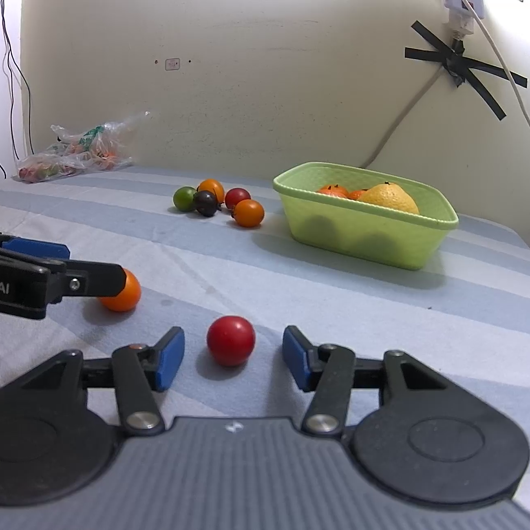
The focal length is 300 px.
In this photo, the way the light green tray @ (358, 228) must go, left or right, to reach the red fruit @ (231, 335) is left.
the big yellow fruit @ (389, 195) is the destination; in depth from the camera, the red fruit @ (231, 335) goes farther
In the photo, the red fruit @ (231, 335) appears, relative to the big yellow fruit @ (389, 195), more to the left.
the red fruit @ (231, 335) is the destination; in depth from the camera, the light green tray @ (358, 228) goes closer
Along the image's vertical axis, the light green tray @ (358, 228) is displaced from the red fruit @ (231, 335) in this direction: up.
Along the image's vertical axis, the red fruit @ (231, 335) is displaced from the big yellow fruit @ (389, 195) in this direction: down.
